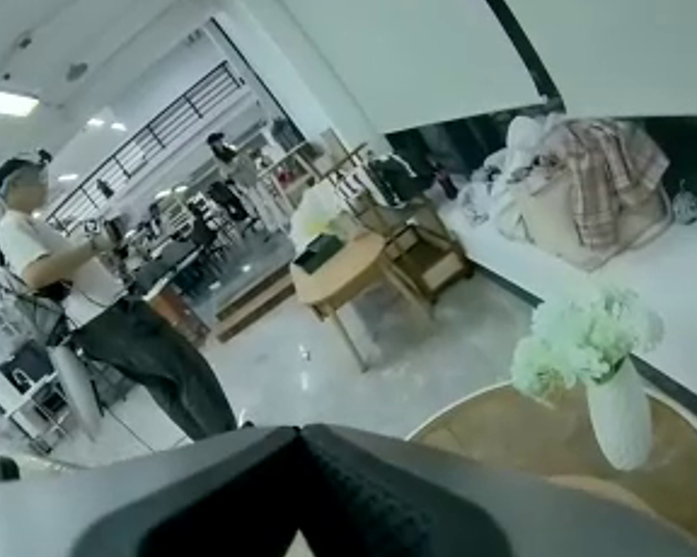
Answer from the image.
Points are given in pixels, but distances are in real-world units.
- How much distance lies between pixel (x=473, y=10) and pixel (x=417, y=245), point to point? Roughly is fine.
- Approximately 1.7 m
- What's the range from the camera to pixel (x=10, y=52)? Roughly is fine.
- Approximately 1.6 m
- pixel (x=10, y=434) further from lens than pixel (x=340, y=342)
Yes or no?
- Yes
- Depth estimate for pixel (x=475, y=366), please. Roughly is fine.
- Approximately 1.4 m
